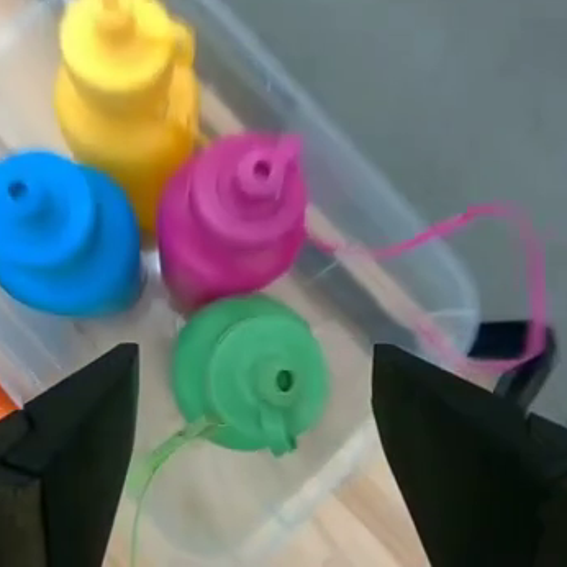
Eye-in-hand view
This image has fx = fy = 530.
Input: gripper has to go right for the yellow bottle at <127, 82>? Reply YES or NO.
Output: NO
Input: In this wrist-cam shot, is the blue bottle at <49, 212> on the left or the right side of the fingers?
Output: left
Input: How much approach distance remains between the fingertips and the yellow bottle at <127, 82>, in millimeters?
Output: around 133 millimeters
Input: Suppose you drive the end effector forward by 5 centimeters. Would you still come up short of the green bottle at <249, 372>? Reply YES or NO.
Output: YES
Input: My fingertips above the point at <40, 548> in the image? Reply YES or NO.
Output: YES
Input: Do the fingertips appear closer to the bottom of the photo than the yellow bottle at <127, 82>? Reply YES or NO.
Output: YES
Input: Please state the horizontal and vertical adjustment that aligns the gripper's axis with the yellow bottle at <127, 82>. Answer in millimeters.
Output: left 43 millimeters, then up 54 millimeters
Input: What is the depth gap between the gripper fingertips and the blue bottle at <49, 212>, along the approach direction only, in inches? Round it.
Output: around 4 inches
